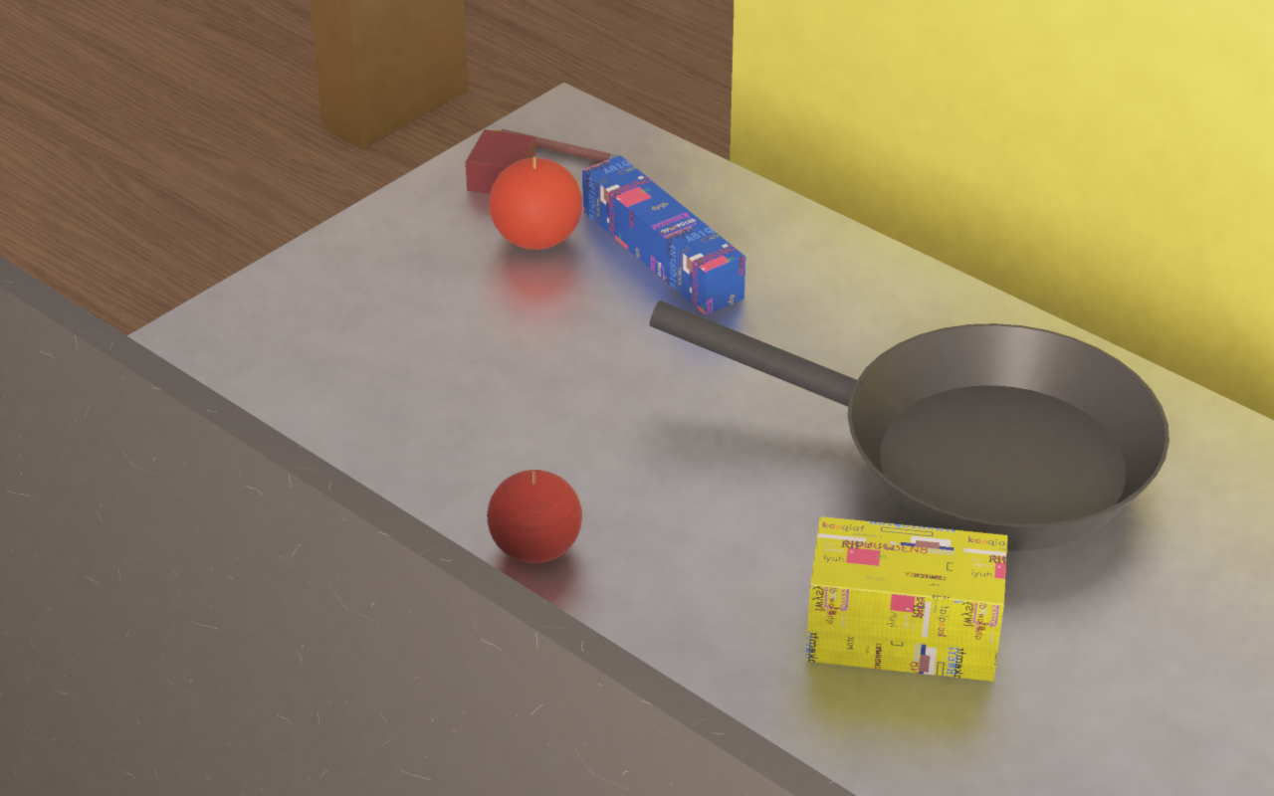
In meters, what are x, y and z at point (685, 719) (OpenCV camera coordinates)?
(0.024, 0.162, 1.216)

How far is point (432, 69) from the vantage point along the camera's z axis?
342.3 cm

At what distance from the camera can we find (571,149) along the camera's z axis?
2173 millimetres

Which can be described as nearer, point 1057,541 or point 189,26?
point 1057,541

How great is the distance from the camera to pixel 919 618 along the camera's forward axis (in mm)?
1639

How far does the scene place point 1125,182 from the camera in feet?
7.29

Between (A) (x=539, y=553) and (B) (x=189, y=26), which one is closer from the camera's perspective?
(A) (x=539, y=553)

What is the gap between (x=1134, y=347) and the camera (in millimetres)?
2314

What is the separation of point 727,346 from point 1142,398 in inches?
12.57

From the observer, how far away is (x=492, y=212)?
2.04 meters

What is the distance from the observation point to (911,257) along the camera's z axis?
2.06 m

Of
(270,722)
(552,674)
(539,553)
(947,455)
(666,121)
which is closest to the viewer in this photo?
(552,674)

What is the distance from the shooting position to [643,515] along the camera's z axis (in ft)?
5.91

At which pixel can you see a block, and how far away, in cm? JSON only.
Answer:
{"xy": [495, 157], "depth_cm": 211.8}

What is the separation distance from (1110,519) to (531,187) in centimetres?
56.0

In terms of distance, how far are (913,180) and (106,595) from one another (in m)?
1.07

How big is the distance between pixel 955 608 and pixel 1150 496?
0.26 m

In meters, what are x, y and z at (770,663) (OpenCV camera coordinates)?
(0.093, 0.184, 1.681)
